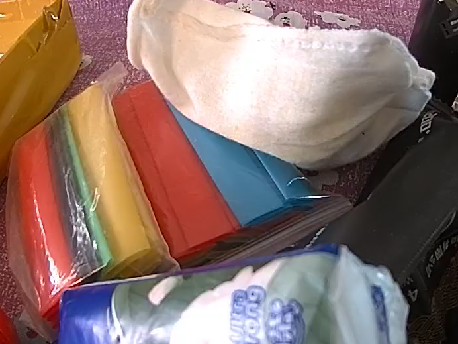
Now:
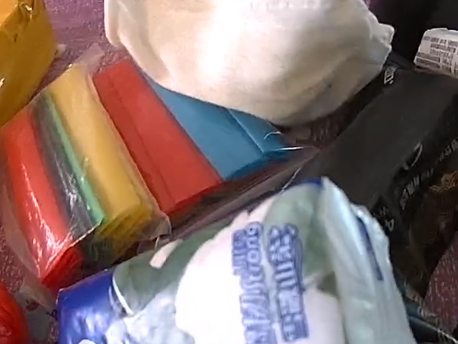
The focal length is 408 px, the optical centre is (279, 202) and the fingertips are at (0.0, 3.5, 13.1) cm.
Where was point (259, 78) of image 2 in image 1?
[287, 121]
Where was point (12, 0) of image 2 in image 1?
[39, 6]
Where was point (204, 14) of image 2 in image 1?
[233, 44]
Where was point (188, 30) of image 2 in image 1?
[215, 59]
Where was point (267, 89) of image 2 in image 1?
[294, 133]
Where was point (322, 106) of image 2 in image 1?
[353, 152]
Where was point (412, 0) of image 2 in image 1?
[456, 44]
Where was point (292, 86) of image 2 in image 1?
[322, 132]
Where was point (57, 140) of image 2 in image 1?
[69, 164]
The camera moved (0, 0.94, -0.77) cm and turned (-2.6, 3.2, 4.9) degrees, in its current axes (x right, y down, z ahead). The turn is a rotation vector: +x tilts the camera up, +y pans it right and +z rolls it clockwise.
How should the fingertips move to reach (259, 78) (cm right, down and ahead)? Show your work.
In image 1: (287, 121)
Lens distortion: too large to triangulate
Depth by eye ~ 11.4 cm
Right of the camera = (x - centre x) * depth / focal length = (259 - 279) * 11.4 / 408 = -0.6 cm
Down from the camera = (y - centre y) * depth / focal length = (78 - 202) * 11.4 / 408 = -3.5 cm
From the fingertips = (right, down, depth) - fingertips = (-0.6, -3.5, 11.4) - (0.0, 3.5, 13.1) = (-0.6, -7.0, -1.7) cm
Between the fingers? no
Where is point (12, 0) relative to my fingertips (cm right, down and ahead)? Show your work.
In image 1: (39, 6)
Lens distortion: too large to triangulate
Depth by eye ~ 16.5 cm
Right of the camera ~ -14.5 cm
Down from the camera ~ -10.9 cm
From the fingertips = (right, down, depth) - fingertips = (-14.5, -10.9, 16.5) - (0.0, 3.5, 13.1) = (-14.5, -14.4, 3.4) cm
Between the fingers? no
